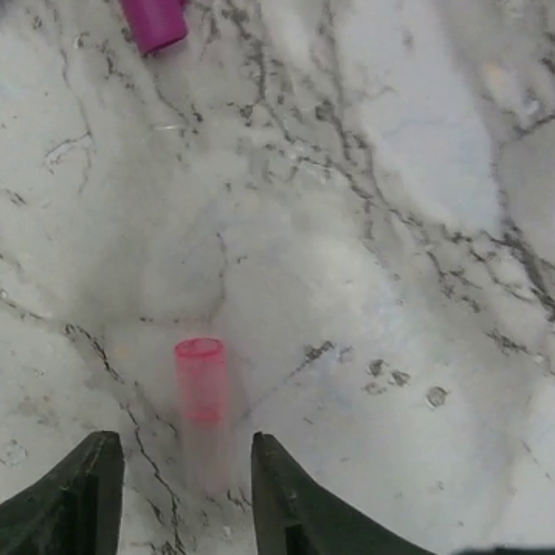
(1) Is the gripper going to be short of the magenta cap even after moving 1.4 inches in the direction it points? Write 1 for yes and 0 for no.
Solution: 1
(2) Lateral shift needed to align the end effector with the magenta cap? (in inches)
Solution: For the fingers to line up with the magenta cap, the hand should shift 0.2 inches left.
